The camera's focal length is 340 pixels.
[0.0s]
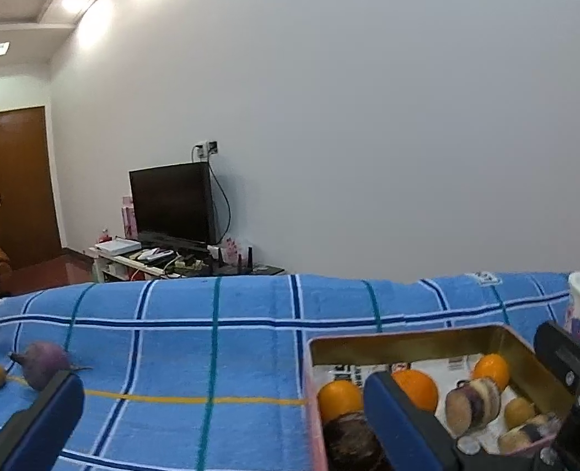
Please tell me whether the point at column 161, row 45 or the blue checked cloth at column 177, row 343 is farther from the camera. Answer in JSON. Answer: {"answer": "point at column 161, row 45"}
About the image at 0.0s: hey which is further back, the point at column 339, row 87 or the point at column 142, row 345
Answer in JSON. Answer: {"answer": "point at column 339, row 87"}
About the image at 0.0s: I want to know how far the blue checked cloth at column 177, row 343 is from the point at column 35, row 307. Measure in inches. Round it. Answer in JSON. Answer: {"answer_in": 8}
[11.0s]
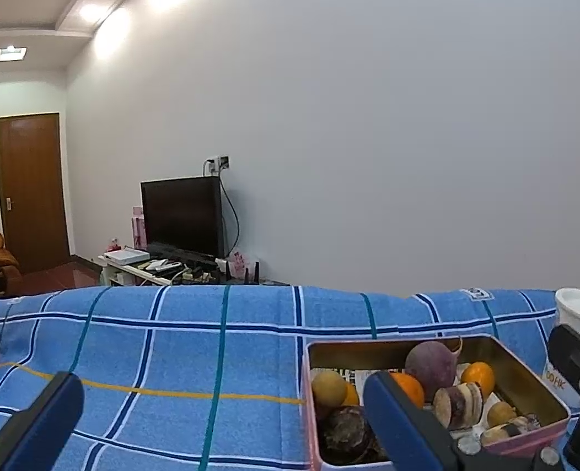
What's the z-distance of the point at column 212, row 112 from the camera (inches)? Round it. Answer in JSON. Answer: {"answer_in": 75}
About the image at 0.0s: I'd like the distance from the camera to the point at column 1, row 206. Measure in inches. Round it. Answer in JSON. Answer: {"answer_in": 119}
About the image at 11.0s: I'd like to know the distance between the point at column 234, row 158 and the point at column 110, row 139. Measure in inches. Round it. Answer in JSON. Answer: {"answer_in": 68}
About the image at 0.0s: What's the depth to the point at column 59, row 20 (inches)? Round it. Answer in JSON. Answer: {"answer_in": 98}
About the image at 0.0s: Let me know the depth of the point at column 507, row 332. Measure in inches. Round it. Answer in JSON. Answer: {"answer_in": 10}
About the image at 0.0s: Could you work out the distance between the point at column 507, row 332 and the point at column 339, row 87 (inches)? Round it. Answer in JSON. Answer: {"answer_in": 50}
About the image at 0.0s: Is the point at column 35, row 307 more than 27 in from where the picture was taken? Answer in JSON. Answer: {"answer": false}
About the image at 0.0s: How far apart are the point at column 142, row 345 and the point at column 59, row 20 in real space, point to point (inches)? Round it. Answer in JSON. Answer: {"answer_in": 158}
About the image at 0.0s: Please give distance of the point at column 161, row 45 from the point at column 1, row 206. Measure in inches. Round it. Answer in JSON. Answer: {"answer_in": 119}
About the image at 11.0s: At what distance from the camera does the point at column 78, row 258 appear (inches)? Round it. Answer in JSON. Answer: {"answer_in": 148}
